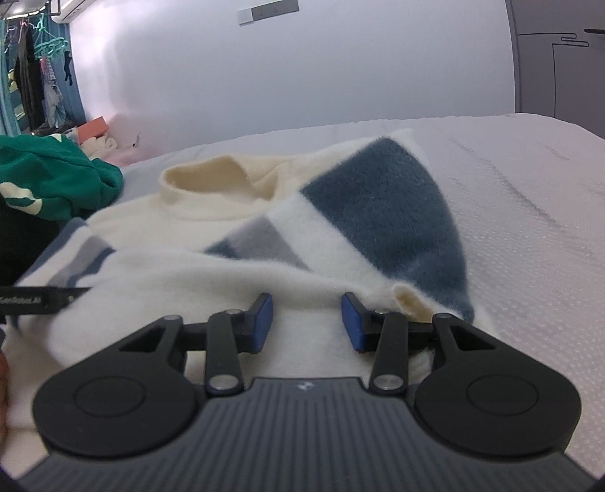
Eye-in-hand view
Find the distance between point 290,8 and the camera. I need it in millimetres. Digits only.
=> 1082
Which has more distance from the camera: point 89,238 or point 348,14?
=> point 348,14
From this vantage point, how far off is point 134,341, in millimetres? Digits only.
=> 66
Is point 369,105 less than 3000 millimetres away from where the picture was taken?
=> yes
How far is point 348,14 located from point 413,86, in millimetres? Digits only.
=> 518
